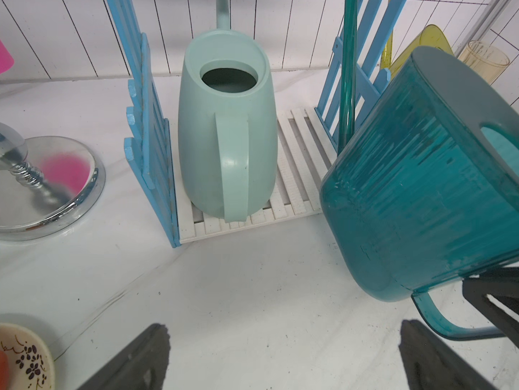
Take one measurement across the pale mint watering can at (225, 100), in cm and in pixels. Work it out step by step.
Actual size: about 9.1 cm
Opposite edges: (179, 100), (274, 100)
Apparent size = 274 - 179 = 95 px
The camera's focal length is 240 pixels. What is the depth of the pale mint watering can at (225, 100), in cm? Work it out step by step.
Distance from the camera = focal length * actual size / apparent size = 240 * 9.1 / 95 = 23.0 cm
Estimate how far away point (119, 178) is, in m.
0.349
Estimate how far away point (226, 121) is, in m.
0.208
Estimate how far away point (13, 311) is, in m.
0.251
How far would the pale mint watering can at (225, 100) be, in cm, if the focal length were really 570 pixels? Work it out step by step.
Distance from the camera = focal length * actual size / apparent size = 570 * 9.1 / 95 = 54.6 cm
